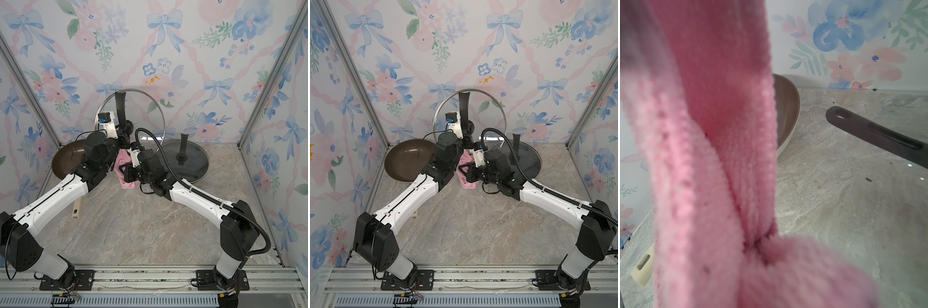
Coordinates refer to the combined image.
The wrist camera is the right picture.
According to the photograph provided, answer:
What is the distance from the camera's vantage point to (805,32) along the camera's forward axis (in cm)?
45.2

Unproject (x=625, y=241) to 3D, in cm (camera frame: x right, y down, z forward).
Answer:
(-47.3, 26.6, 45.6)

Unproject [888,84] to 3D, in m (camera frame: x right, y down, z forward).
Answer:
(0.249, -0.148, 0.470)

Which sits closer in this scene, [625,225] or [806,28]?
[806,28]

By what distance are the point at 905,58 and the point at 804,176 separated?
0.292 metres

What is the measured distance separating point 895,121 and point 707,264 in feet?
1.479

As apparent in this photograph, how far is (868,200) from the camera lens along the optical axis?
0.347m

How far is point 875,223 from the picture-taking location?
0.327 m

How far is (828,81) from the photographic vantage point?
0.527 m

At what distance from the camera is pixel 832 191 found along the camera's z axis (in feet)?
1.212

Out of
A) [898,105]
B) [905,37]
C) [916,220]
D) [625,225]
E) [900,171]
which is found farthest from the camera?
[625,225]

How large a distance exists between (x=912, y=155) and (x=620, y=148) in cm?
63.1

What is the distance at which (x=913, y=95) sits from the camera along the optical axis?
0.434 metres

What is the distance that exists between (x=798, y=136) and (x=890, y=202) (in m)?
0.212

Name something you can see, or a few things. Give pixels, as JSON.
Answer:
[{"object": "cloth", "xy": [709, 160]}]

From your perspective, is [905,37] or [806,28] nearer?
[905,37]

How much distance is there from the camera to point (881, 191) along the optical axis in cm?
35.1

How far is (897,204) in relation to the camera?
1.099ft
